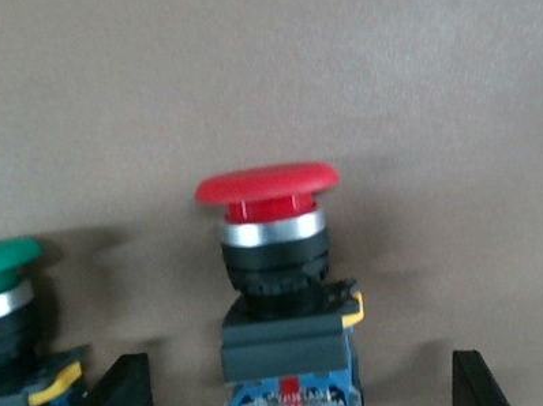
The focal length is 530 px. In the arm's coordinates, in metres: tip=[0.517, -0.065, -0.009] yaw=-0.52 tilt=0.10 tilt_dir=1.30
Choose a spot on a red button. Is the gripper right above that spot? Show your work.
Red button: at (261, 195)
Where the gripper would land: (301, 363)
Offset right in the picture ~ -0.007 m
Offset up in the picture ~ 0.055 m
Picture right, in the arm's axes = (cos(yaw), sin(yaw)) = (cos(-0.52), sin(-0.52)) = (0.868, -0.497)
Picture up, in the arm's axes = (-sin(yaw), cos(yaw)) = (0.497, 0.868)
Move = offset right * picture right + offset up * picture up = -0.007 * (0.868, -0.497) + 0.055 * (0.497, 0.868) = (0.021, 0.051) m
Goal = tip + move = (0.517, -0.065) + (0.021, 0.051) = (0.538, -0.014) m
Distance to move = sqrt(0.021**2 + 0.051**2) = 0.055 m
Lined up (within 0.02 m)? 0.055 >= 0.02, so no
